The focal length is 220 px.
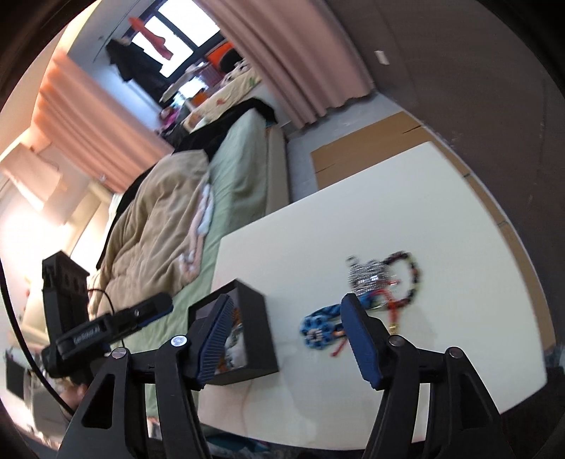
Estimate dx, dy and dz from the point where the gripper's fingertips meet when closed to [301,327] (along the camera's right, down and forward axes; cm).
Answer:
(1.8, 6.6, 11.8)

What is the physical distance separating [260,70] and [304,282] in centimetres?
146.9

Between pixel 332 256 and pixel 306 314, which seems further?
pixel 332 256

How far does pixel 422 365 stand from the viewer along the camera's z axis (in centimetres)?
6.2

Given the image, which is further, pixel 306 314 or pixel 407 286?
pixel 306 314

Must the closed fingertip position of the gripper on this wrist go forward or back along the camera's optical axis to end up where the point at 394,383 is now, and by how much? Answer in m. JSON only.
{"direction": "back", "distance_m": 0.077}

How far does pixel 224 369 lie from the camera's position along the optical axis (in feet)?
0.803

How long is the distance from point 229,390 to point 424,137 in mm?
1213

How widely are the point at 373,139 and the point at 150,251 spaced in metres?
1.177

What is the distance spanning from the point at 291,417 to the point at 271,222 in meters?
0.308

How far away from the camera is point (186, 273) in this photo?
1.438 ft

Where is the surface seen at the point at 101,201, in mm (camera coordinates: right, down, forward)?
(-2116, -475, 1798)

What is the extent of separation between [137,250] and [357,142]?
1.214 meters

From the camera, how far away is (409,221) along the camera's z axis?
0.234m

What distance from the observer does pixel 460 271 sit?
167 mm

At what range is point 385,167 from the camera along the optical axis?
298 mm

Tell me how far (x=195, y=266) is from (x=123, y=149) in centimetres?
194.9

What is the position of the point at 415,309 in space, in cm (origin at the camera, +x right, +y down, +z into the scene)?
(12.9, 6.6, 18.1)

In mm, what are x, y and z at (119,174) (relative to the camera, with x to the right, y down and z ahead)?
(-1761, -720, 1718)

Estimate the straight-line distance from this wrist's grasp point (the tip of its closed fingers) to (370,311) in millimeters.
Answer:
125

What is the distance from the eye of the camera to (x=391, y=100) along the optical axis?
3.722 feet

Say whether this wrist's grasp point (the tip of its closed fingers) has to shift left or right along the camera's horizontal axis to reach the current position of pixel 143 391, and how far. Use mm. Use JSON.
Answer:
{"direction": "left", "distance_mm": 58}

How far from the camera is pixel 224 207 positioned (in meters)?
0.572

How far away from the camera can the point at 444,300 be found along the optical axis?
16.6 centimetres

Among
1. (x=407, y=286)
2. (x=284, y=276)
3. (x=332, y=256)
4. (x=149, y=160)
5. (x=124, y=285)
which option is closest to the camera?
(x=407, y=286)

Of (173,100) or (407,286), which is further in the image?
(173,100)

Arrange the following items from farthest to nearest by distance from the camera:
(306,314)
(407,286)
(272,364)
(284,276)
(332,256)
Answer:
(284,276) → (332,256) → (306,314) → (272,364) → (407,286)
